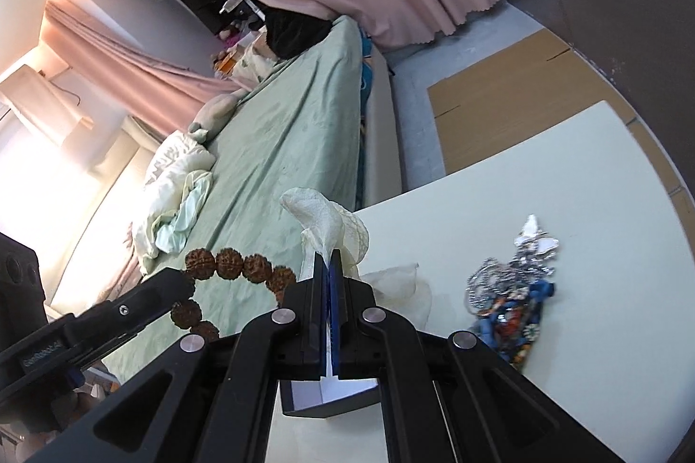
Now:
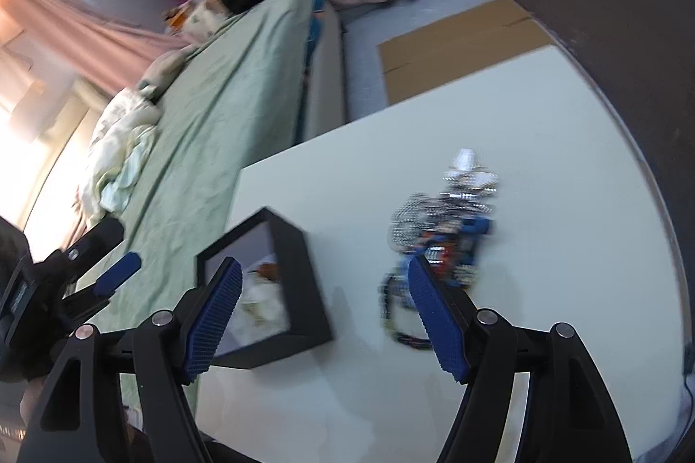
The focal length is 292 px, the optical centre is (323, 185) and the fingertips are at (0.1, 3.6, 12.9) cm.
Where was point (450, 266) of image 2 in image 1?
[519, 327]
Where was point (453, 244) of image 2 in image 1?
[523, 308]
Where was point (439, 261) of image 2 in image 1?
[508, 321]
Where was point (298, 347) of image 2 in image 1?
[370, 400]
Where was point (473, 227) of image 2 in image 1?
[539, 291]
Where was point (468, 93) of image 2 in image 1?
[531, 157]
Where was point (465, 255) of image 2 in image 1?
[531, 316]
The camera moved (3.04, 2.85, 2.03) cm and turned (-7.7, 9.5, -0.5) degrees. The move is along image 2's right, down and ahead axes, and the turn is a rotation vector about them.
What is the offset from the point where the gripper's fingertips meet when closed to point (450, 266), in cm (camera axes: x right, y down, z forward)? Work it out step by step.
Same point in image 1: (519, 327)
Lens distortion: too large to triangulate
Estimated depth ≈ 17.2 cm
Right of the camera ≈ 8.3 cm
Down from the camera ≈ 5.3 cm
Offset = (right, down, depth) − fingertips = (8.3, 5.3, 17.2) − (0.1, 3.6, 12.9) = (8.2, 1.7, 4.3) cm
Between the fingers? no
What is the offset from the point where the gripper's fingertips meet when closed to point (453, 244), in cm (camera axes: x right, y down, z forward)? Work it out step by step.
Same point in image 1: (523, 308)
Lens distortion: too large to triangulate
Estimated depth ≈ 17.1 cm
Right of the camera ≈ 8.3 cm
Down from the camera ≈ 3.8 cm
Offset = (right, down, depth) − fingertips = (8.3, 3.8, 17.1) − (0.1, 3.6, 12.9) = (8.2, 0.2, 4.2) cm
Between the fingers? no
